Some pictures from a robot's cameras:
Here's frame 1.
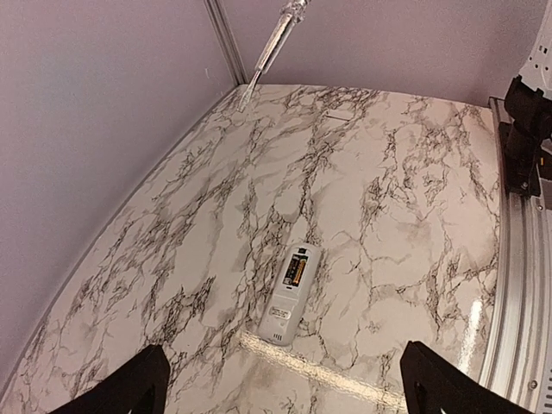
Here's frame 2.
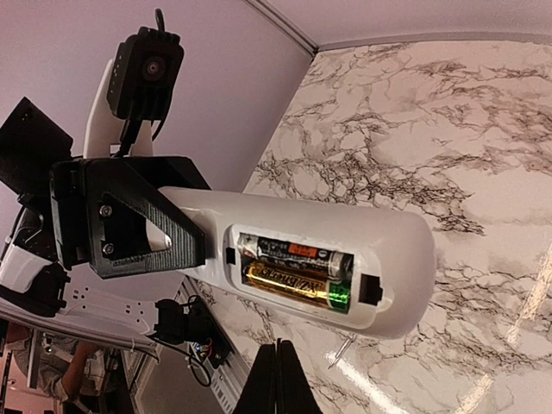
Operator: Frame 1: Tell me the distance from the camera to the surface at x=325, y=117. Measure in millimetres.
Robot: 613 mm from the camera.
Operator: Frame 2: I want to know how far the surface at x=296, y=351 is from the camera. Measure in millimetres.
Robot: 439 mm.
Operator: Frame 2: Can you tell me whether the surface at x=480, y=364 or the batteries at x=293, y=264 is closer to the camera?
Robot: The batteries at x=293, y=264 are in front.
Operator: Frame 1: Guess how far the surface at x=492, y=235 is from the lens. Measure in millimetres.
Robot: Somewhere near 345 mm.
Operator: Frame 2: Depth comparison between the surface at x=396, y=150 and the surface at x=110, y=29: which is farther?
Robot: The surface at x=110, y=29 is deeper.
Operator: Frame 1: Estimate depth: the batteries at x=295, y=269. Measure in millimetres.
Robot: It's roughly 376 mm from the lens.
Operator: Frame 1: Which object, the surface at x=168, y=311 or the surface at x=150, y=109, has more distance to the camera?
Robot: The surface at x=150, y=109 is further.
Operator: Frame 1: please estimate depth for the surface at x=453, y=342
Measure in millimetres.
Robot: The camera is 279 mm from the surface at x=453, y=342.
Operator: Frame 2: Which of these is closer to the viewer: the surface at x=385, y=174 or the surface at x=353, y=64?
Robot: The surface at x=385, y=174 is closer to the camera.
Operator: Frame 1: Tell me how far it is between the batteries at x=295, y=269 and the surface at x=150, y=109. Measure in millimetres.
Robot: Around 533 mm, point to point.
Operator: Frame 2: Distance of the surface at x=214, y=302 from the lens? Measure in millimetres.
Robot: It's roughly 663 mm from the lens.
